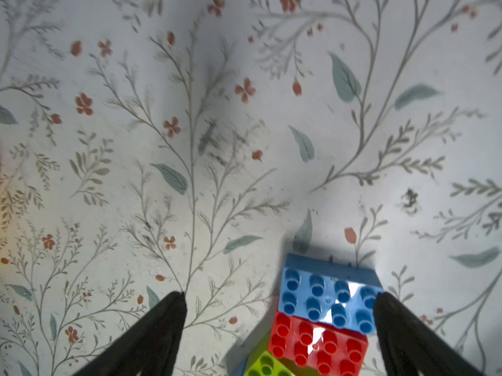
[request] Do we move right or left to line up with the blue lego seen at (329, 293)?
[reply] The answer is right.
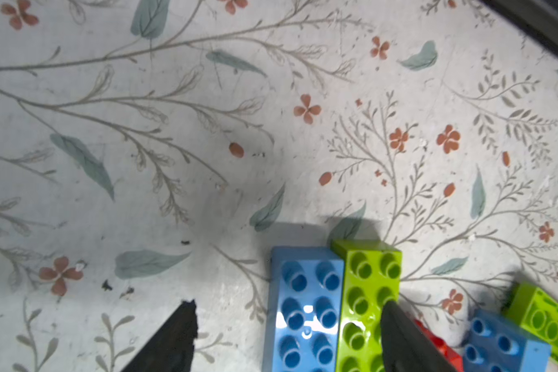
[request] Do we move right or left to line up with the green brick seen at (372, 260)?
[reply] The answer is right.
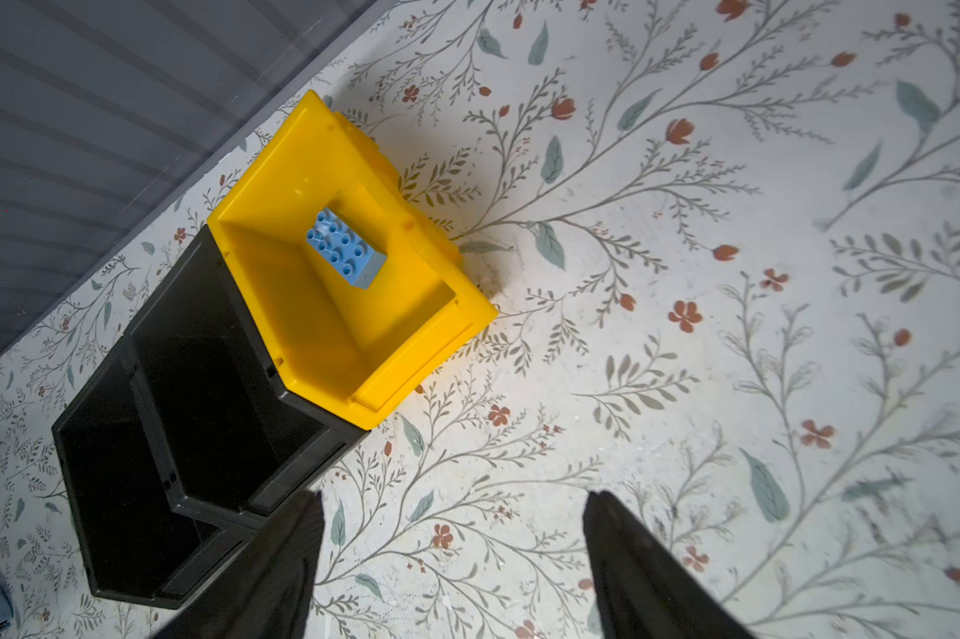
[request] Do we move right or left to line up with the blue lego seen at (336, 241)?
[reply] The answer is left.
